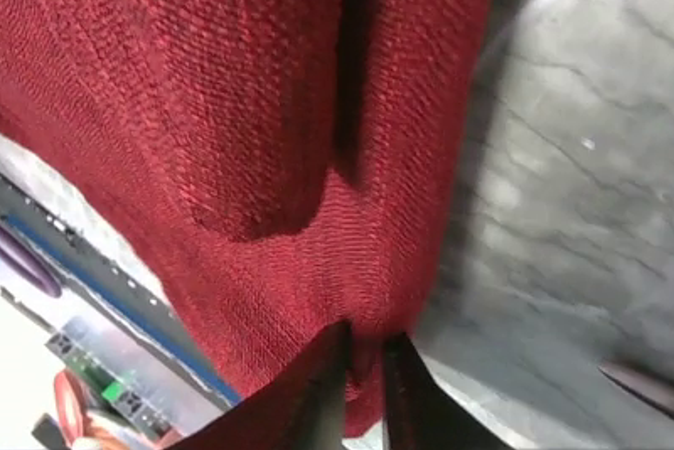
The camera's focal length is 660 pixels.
> Report the depth value at the red cloth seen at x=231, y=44. Report lengths in millimeters.
About 61 millimetres.
